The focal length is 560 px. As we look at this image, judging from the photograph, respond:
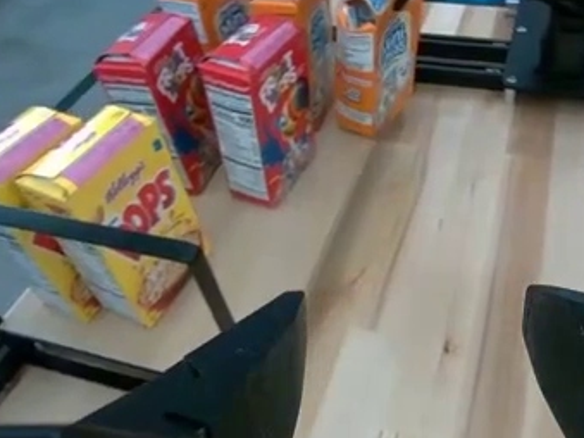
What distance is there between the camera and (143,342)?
0.381 m

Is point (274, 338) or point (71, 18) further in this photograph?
point (71, 18)

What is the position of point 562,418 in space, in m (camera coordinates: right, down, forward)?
(0.045, 0.033, 0.088)

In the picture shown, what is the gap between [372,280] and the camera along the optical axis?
44.6cm

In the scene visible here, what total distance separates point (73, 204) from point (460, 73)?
0.450 metres

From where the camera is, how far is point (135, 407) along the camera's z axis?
0.211 ft

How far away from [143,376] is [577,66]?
19.33 inches

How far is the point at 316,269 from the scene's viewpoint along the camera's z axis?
1.335 ft

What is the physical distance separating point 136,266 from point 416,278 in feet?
0.698

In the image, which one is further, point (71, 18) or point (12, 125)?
point (71, 18)

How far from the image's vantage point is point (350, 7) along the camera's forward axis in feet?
1.352

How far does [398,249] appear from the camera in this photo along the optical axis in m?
0.464

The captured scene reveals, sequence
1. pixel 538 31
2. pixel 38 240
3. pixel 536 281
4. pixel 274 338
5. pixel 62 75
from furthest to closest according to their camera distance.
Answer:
1. pixel 62 75
2. pixel 538 31
3. pixel 536 281
4. pixel 38 240
5. pixel 274 338

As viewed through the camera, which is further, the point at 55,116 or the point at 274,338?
the point at 55,116

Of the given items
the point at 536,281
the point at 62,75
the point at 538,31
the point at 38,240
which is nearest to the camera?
the point at 38,240

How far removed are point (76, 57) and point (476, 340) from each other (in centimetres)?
249.3

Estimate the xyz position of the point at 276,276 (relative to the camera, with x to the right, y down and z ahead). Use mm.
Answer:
(-10, 41, 401)

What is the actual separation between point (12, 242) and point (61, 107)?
2.056 meters

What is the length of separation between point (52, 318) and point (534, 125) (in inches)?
18.45

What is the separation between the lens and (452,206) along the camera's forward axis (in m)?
0.489

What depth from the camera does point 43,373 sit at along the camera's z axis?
432 mm

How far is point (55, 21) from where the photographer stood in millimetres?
2797

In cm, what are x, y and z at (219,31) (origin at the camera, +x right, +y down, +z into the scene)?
(-5.9, -15.6, 47.4)
